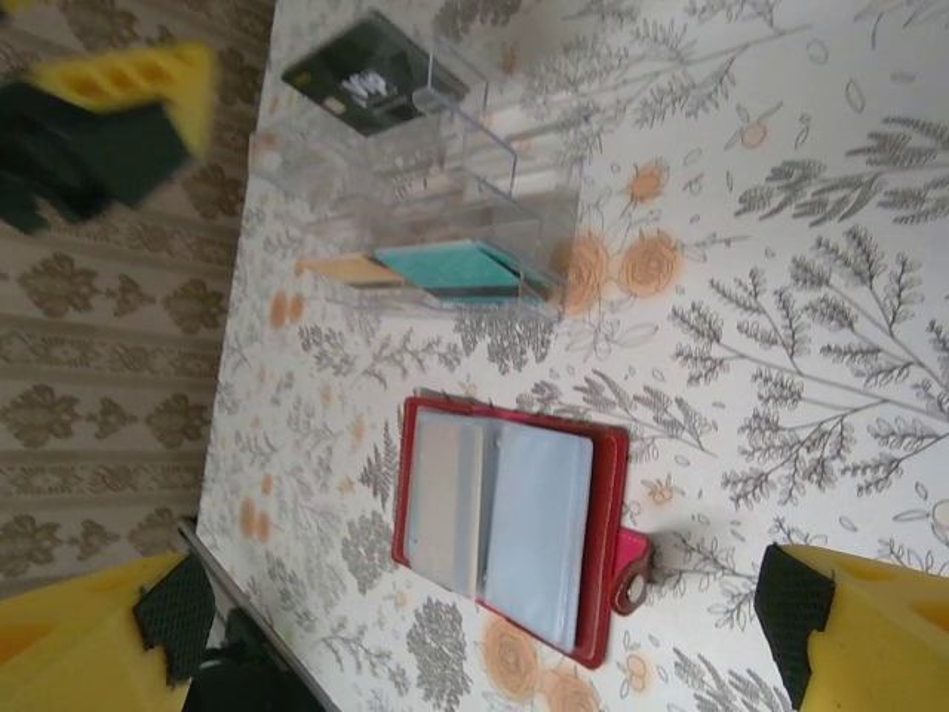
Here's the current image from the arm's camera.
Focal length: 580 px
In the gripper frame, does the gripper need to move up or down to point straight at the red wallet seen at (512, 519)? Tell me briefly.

It's down in the gripper's frame.

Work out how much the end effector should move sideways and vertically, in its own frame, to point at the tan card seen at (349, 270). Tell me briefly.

Move 8.2 cm left and 3.6 cm down.

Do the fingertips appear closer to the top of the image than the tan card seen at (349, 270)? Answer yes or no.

No.

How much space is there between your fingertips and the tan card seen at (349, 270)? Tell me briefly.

That's about 30.4 cm.

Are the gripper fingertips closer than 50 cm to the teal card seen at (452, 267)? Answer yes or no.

yes

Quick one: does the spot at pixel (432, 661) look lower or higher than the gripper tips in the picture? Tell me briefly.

In the picture, the spot at pixel (432, 661) appears lower than the gripper tips.

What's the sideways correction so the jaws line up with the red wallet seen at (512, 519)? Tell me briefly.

1.7 cm right, roughly.

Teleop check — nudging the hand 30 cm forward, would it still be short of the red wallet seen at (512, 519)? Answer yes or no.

no

